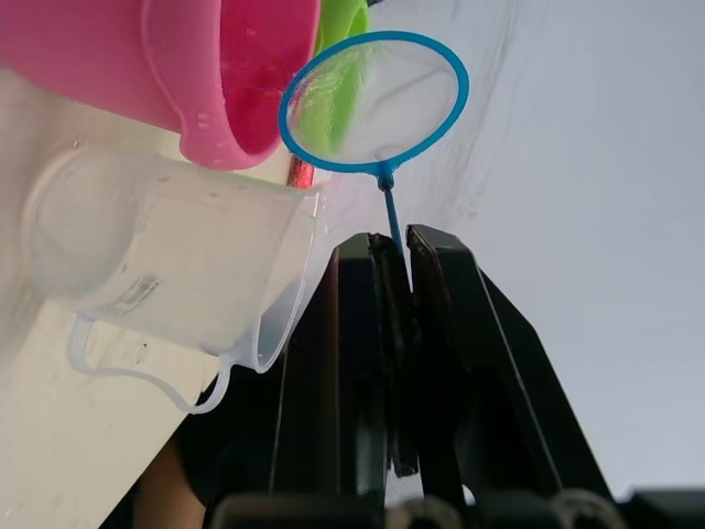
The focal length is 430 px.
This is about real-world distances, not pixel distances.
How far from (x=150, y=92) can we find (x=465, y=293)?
0.120 metres

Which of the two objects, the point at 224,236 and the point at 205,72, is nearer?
the point at 205,72

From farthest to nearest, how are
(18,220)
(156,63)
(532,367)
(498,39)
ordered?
(498,39) → (18,220) → (156,63) → (532,367)

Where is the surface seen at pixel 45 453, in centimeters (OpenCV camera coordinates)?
(-16.8, 10.5, 23.2)

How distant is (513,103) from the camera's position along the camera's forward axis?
0.648m

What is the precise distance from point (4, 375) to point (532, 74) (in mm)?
701

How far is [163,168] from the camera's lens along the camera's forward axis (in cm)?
19.7

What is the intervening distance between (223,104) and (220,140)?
0.065 feet

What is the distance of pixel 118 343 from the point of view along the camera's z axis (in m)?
0.264

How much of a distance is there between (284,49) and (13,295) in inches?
6.38

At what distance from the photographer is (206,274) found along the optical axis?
18.7cm

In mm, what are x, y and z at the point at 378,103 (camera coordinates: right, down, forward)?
(11, -67, 183)

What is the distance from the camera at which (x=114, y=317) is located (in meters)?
0.197

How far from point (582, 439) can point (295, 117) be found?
15.0 cm

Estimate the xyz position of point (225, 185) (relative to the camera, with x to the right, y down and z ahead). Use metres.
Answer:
(-0.058, -0.034, 0.195)

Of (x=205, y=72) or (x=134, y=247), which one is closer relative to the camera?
(x=205, y=72)

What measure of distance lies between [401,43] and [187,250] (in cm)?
12.9

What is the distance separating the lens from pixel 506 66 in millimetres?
644

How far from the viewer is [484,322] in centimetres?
6.2

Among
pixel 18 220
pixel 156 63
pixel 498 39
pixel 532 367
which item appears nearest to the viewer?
pixel 532 367

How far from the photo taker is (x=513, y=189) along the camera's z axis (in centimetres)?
66.8

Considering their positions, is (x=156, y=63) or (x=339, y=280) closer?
(x=339, y=280)

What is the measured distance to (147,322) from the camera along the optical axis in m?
0.195
